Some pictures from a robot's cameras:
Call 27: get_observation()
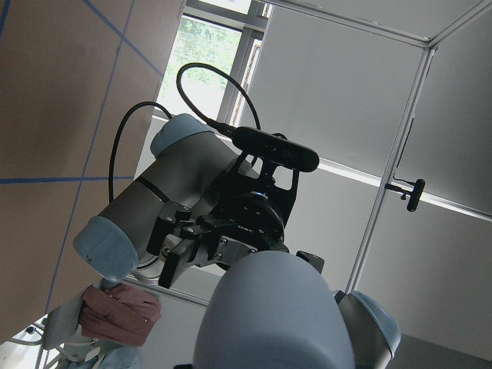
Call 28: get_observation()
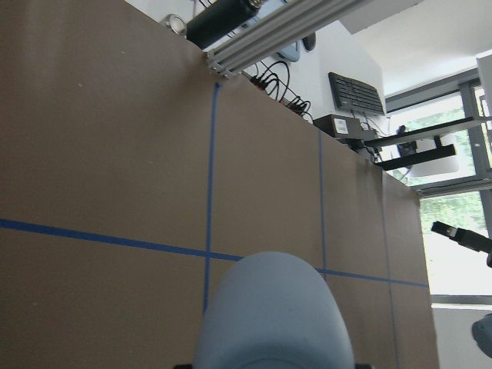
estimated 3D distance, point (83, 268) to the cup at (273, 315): 0.431 meters.
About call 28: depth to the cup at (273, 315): 0.125 meters.
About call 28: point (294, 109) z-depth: 1.057 meters.
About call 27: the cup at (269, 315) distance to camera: 0.125 meters.
